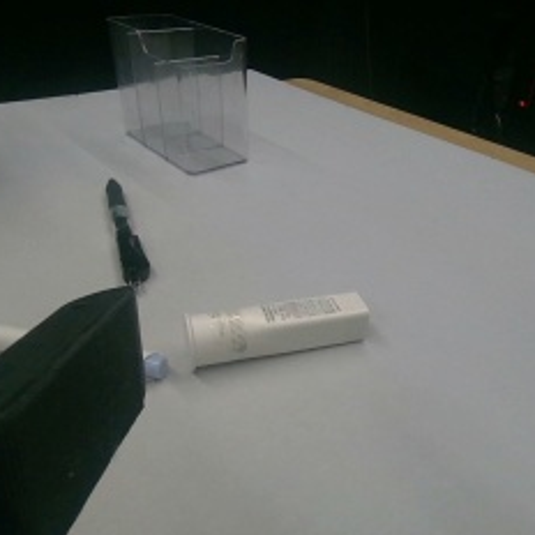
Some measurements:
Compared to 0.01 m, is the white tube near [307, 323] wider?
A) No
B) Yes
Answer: B
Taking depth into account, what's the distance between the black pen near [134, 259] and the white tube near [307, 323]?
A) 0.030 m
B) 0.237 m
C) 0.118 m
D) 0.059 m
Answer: C
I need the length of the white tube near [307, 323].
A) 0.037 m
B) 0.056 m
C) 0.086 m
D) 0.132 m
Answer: C
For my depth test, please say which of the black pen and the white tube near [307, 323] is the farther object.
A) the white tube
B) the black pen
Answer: B
